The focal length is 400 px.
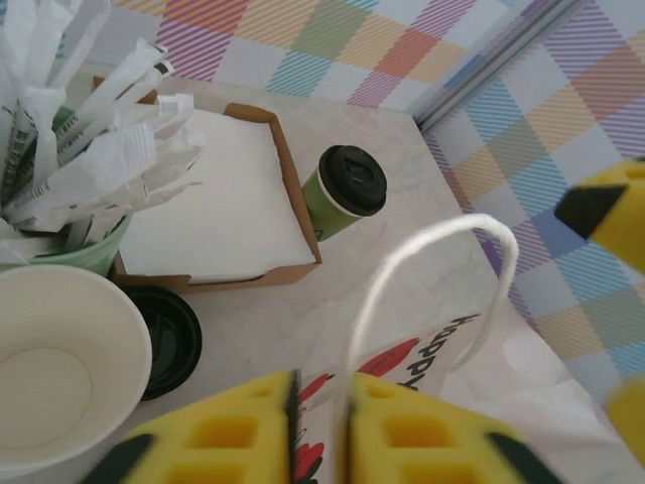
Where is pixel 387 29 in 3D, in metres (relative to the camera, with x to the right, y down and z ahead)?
(0.106, -0.319, 0.587)

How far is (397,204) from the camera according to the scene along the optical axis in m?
0.66

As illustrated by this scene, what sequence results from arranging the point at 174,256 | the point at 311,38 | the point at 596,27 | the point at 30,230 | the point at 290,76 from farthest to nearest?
the point at 596,27 → the point at 290,76 → the point at 311,38 → the point at 174,256 → the point at 30,230

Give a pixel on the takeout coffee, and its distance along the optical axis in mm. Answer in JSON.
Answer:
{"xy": [346, 190], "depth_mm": 412}

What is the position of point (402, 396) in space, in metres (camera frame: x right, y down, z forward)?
(0.017, 0.030, 0.077)

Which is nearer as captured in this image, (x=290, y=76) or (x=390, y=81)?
(x=290, y=76)

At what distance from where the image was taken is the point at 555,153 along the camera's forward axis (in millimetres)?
715

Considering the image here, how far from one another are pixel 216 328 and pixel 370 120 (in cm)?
50.8

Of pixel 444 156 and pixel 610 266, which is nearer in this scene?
pixel 610 266

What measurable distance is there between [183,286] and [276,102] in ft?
1.18

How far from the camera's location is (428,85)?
2.533 feet

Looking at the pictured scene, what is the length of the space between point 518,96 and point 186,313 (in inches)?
28.67

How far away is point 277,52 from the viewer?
0.54 metres

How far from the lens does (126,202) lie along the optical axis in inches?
6.35

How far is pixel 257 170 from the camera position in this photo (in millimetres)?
460

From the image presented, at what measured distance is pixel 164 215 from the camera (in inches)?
14.47

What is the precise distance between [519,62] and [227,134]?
1.987ft

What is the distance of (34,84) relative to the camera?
0.674 feet
